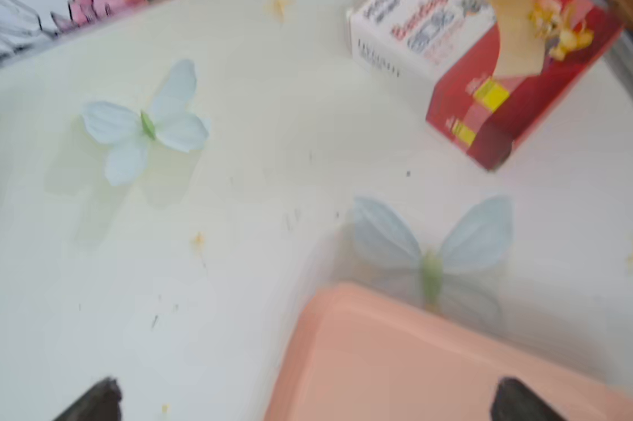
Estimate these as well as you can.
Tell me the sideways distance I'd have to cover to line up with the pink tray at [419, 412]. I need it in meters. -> 0.064 meters to the right
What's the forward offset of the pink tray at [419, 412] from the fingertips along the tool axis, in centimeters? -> ~7.9 centimeters
